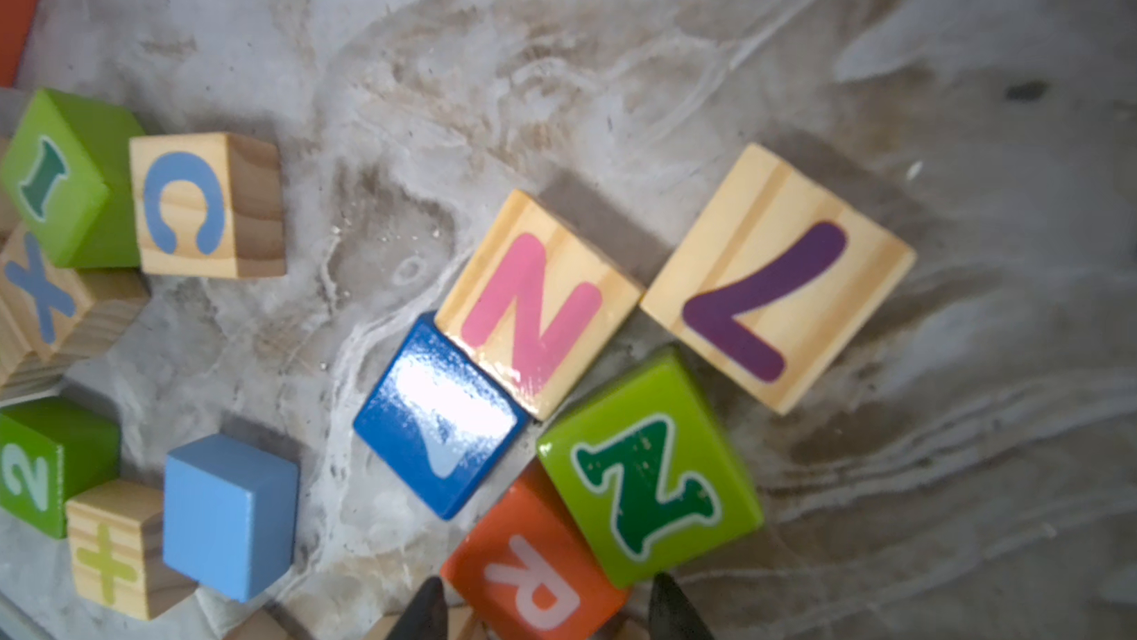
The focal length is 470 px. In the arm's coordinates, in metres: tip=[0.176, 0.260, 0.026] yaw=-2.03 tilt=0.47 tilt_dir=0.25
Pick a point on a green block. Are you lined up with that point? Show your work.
Green block: at (648, 475)
Going straight down, the gripper lands at: (551, 601)
Error right in the picture ≈ 0.019 m
Error up in the picture ≈ 0.031 m
Picture right, in the arm's axes = (cos(yaw), sin(yaw)) = (cos(-2.03), sin(-2.03)) = (-0.443, -0.896)
Picture up, in the arm's axes = (-sin(yaw), cos(yaw)) = (0.896, -0.443)
Move = error right * picture right + error up * picture up = 0.019 * (-0.443, -0.896) + 0.031 * (0.896, -0.443) = (0.019, -0.031) m
Goal = tip + move = (0.176, 0.260) + (0.019, -0.031) = (0.195, 0.229) m
Distance to move = sqrt(0.019^2 + (-0.031)^2) = 0.036 m
Lined up (within 0.02 m)? 0.036 >= 0.02, so no
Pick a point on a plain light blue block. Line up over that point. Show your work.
Plain light blue block: at (232, 489)
Going straight down, the gripper lands at: (551, 601)
Error right in the picture ≈ -0.079 m
Error up in the picture ≈ 0.013 m
Picture right, in the arm's axes = (cos(yaw), sin(yaw)) = (cos(-2.03), sin(-2.03)) = (-0.443, -0.896)
Picture up, in the arm's axes = (-sin(yaw), cos(yaw)) = (0.896, -0.443)
Move = error right * picture right + error up * picture up = -0.079 * (-0.443, -0.896) + 0.013 * (0.896, -0.443) = (0.047, 0.065) m
Goal = tip + move = (0.176, 0.260) + (0.047, 0.065) = (0.223, 0.325) m
Distance to move = sqrt(0.047^2 + 0.065^2) = 0.080 m
Lined up already (within 0.02 m)? 0.080 >= 0.02, so no
